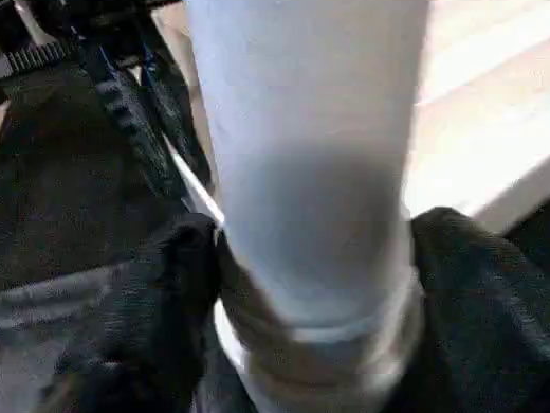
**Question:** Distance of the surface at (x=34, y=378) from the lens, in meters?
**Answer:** 0.160 meters

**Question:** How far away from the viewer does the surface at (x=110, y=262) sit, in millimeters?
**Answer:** 195 millimeters

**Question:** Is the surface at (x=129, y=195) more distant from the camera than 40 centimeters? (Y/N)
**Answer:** N

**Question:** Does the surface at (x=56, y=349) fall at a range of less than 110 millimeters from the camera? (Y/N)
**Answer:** N

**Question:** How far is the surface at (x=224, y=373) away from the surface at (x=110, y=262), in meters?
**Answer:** 0.080 meters

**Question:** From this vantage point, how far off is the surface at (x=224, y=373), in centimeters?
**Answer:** 15.1 centimeters

